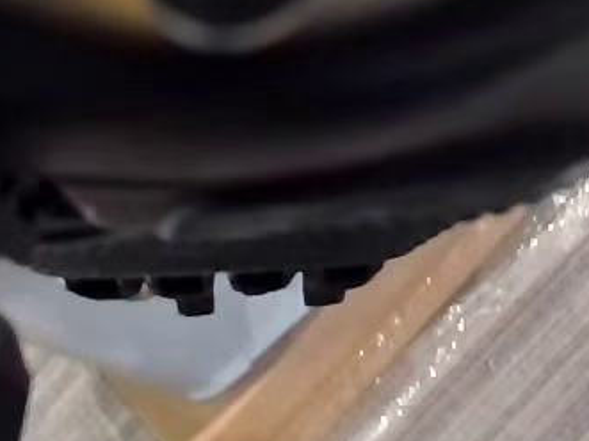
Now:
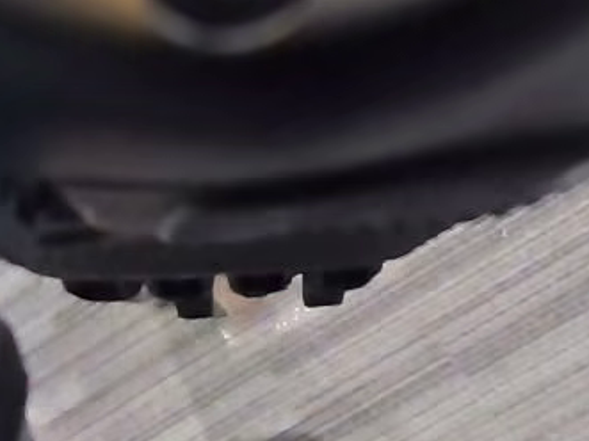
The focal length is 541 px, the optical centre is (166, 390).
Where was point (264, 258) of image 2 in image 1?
on the gripper
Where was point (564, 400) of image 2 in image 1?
out of view
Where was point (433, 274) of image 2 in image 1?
[437, 417]
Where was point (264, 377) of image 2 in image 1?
out of view
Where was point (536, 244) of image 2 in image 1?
[524, 366]
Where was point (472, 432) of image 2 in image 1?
out of view
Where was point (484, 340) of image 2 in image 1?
out of view
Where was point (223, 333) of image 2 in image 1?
out of view
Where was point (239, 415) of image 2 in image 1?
out of view
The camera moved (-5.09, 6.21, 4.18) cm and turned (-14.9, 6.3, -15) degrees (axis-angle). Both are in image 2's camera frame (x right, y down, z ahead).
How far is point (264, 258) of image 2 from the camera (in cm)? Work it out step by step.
Match in image 1: it moves with the camera, so can't triangulate
Depth ≈ 6.7 cm
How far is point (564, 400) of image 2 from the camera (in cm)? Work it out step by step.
Match in image 1: out of view, so can't triangulate
Depth ≈ 51.7 cm
